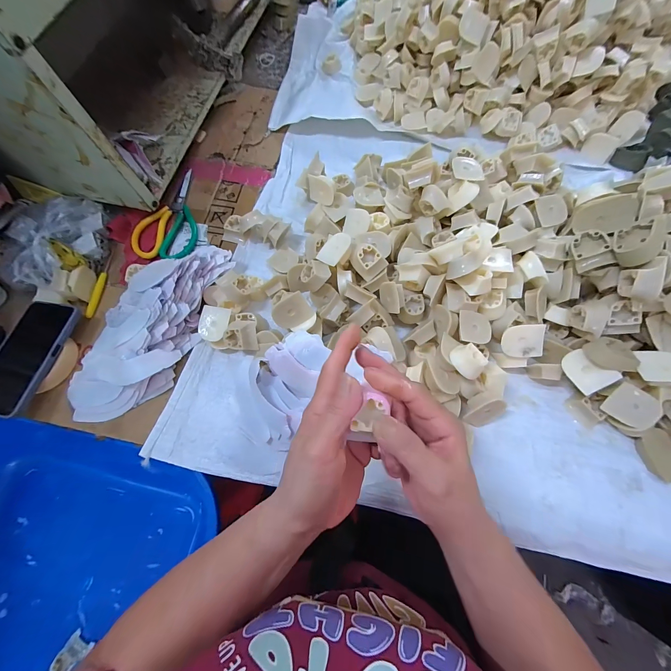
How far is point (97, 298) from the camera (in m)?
0.465
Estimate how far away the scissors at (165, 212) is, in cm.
51.1
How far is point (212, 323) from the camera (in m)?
0.402
